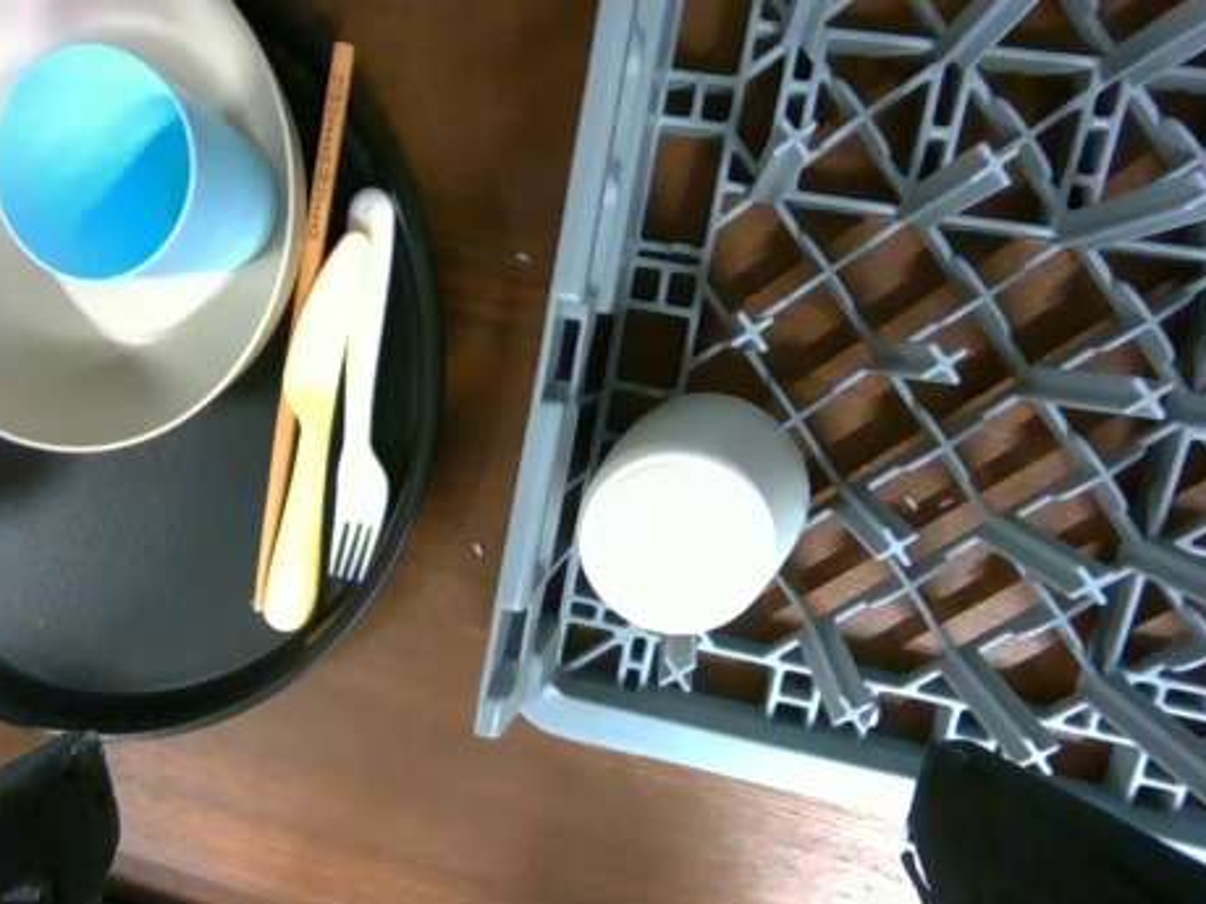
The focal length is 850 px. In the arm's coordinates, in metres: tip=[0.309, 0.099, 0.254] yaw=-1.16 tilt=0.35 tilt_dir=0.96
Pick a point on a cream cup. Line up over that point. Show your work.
Cream cup: pixel (693, 514)
Where the gripper would land: (615, 521)
Gap right in the picture ≈ 0.022 m
Gap up in the picture ≈ 0.002 m
Picture right, in the arm's axes = (cos(yaw), sin(yaw)) = (cos(-1.16), sin(-1.16)) = (0.399, -0.917)
Picture up, in the arm's axes = (-sin(yaw), cos(yaw)) = (0.917, 0.399)
Move = gap right × picture right + gap up × picture up = 0.022 × (0.399, -0.917) + 0.002 × (0.917, 0.399) = (0.011, -0.019) m
Target = tip + move = (0.309, 0.099) + (0.011, -0.019) = (0.320, 0.080) m
Length of the move = √(0.011² + (-0.019)²) = 0.022 m
Lined up before the move (within 0.02 m)? 0.022 ≥ 0.02, so no
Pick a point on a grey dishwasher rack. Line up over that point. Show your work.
Grey dishwasher rack: pixel (785, 734)
Where the gripper would land: (615, 521)
Gap right in the picture ≈ 0.062 m
Gap up in the picture ≈ -0.100 m
Picture right, in the arm's axes = (cos(yaw), sin(yaw)) = (cos(-1.16), sin(-1.16)) = (0.399, -0.917)
Picture up, in the arm's axes = (-sin(yaw), cos(yaw)) = (0.917, 0.399)
Move = gap right × picture right + gap up × picture up = 0.062 × (0.399, -0.917) + (-0.100) × (0.917, 0.399) = (-0.067, -0.097) m
Target = tip + move = (0.309, 0.099) + (-0.067, -0.097) = (0.242, 0.002) m
Length of the move = √((-0.067)² + (-0.097)²) = 0.118 m
Lined up before the move (within 0.02 m)? 0.118 ≥ 0.02, so no
